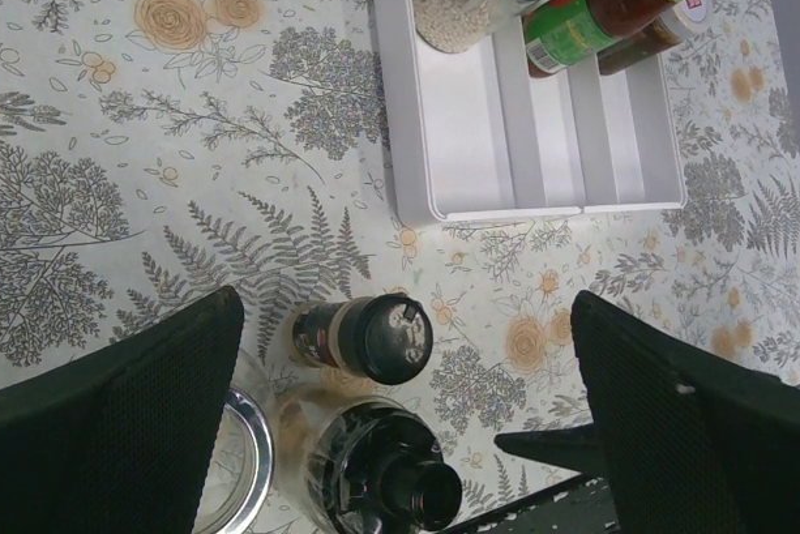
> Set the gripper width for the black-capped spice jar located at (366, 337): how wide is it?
1.4 inches.
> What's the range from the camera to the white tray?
17.1 inches.
